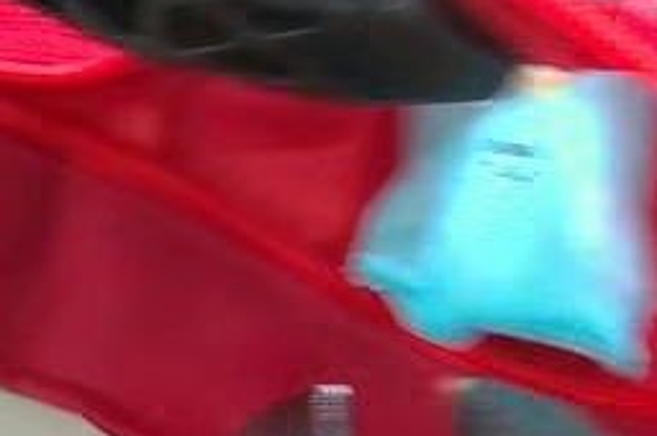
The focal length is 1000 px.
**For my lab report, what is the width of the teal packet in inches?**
1.4

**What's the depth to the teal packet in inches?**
4.8

